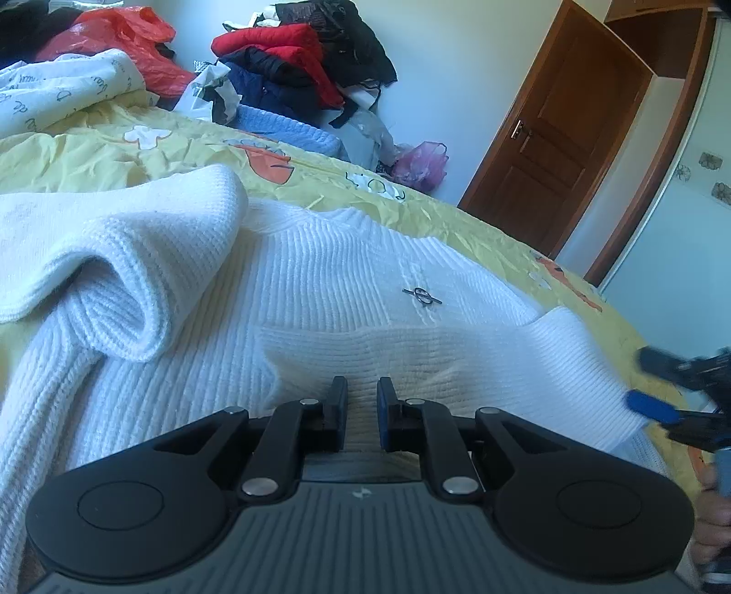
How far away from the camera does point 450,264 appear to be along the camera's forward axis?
1.122ft

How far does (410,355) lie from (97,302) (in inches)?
6.27

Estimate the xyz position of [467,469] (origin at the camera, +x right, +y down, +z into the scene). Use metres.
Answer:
(0.023, 0.035, 0.065)

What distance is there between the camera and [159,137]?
301 millimetres

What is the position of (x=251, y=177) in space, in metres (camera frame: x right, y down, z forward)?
(-0.115, -0.133, 0.329)

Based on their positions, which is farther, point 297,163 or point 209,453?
point 297,163

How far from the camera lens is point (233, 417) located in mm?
85

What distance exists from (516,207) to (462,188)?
40.9 cm

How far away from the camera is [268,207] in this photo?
0.281 meters

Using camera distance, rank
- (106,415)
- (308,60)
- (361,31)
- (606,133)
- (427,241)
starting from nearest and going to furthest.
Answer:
1. (106,415)
2. (427,241)
3. (308,60)
4. (361,31)
5. (606,133)

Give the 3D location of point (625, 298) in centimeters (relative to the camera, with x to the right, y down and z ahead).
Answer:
(102.8, -2.5, 104.0)

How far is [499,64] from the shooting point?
1628 millimetres

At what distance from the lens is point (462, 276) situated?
33.3cm

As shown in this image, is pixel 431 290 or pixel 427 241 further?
pixel 427 241

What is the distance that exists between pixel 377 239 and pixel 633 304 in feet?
4.000

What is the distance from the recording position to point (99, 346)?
10.3 cm

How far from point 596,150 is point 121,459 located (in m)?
2.708

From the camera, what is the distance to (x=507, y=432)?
79mm

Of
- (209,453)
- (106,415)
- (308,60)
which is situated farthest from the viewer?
(308,60)

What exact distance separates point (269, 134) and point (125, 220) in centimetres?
59.6

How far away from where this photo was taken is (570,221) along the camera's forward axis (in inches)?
84.11

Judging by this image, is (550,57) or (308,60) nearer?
(308,60)

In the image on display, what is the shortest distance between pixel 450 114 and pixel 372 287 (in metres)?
2.069
